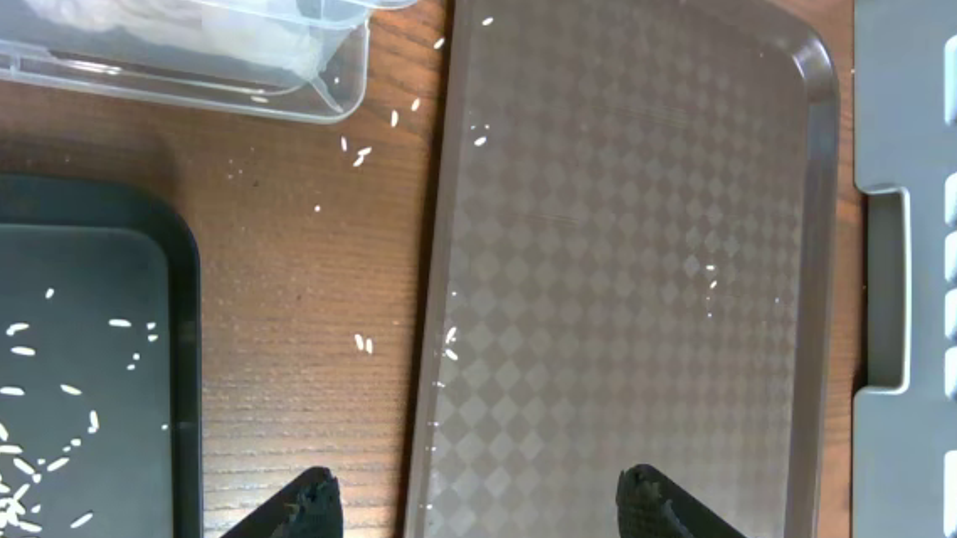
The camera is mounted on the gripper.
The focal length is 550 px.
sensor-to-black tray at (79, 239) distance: 8 inches.
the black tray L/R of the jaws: Left.
